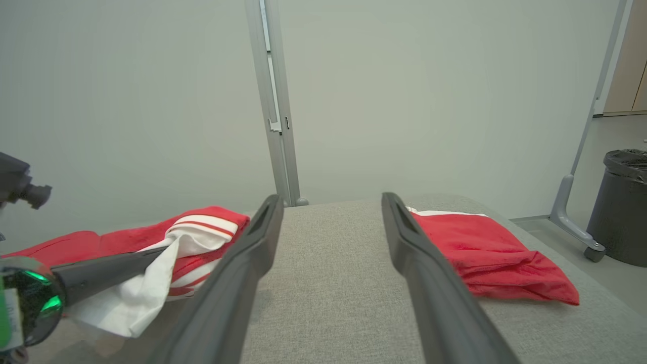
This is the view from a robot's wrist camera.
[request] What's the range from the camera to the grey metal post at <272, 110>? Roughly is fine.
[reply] around 71 centimetres
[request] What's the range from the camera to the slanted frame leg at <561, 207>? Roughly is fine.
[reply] around 88 centimetres
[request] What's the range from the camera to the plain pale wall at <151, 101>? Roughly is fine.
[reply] around 67 centimetres
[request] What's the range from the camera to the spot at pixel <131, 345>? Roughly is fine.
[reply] around 24 centimetres
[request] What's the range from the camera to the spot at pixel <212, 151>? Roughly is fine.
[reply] around 73 centimetres
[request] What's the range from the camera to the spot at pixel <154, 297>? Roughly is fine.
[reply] around 18 centimetres
